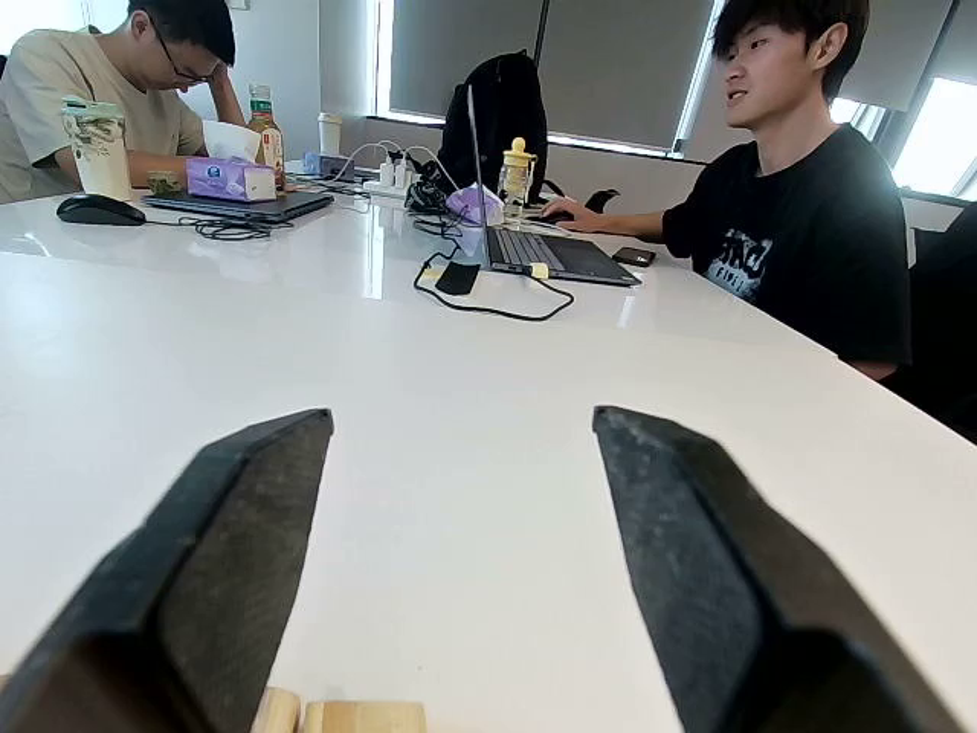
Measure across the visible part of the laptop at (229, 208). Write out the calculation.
True size ≈ 27.9 cm
Edge pixels: (164, 208), (322, 208)
Apparent size = 322 - 164 = 158 px
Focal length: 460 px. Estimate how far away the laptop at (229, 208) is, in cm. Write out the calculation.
Distance from the camera = focal length * true size / apparent size = 460 * 27.9 / 158 = 81.2 cm
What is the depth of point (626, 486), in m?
0.09
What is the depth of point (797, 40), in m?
0.71
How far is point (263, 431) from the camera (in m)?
0.08
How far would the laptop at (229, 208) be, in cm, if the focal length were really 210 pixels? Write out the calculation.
Distance from the camera = focal length * true size / apparent size = 210 * 27.9 / 158 = 37.1 cm
